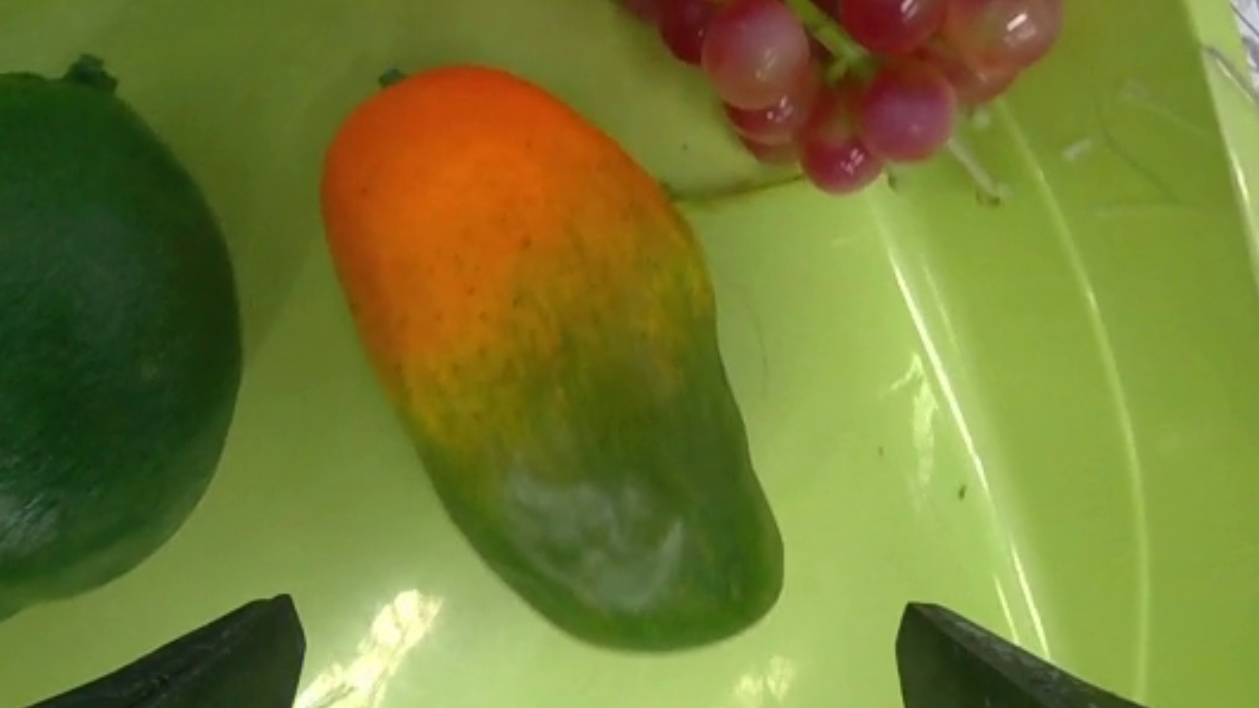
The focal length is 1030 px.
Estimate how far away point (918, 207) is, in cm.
23.2
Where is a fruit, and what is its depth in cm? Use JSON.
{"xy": [516, 253], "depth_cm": 16.2}
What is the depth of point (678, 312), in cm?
17.7
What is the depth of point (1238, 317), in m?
0.182
